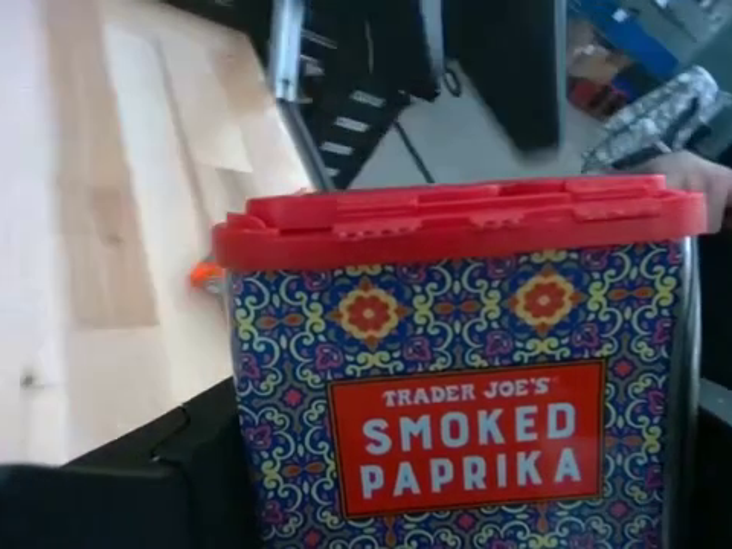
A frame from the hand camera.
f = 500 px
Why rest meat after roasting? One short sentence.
Resting helps the meat keep its juices when it is cut.
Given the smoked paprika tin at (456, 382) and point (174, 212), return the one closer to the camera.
The smoked paprika tin at (456, 382).
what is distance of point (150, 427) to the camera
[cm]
Around 7.0 centimeters.
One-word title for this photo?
Paprika
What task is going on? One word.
Grasping
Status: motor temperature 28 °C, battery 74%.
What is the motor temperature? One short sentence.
The motor temperature is 28 °C.
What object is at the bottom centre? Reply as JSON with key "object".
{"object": "smoked paprika tin"}
